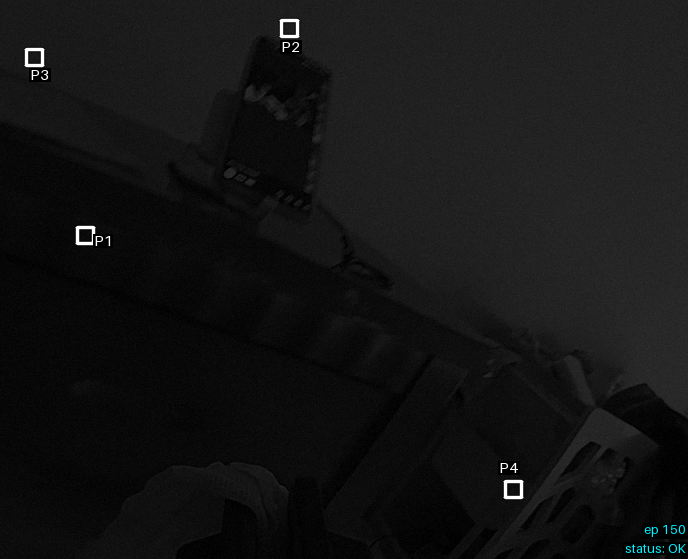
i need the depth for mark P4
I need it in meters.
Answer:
0.832m
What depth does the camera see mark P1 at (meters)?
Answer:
0.287m
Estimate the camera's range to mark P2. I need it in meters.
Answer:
0.654m
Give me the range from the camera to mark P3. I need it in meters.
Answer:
0.539m
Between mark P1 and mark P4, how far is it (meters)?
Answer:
0.787m
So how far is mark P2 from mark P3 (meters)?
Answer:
0.317m
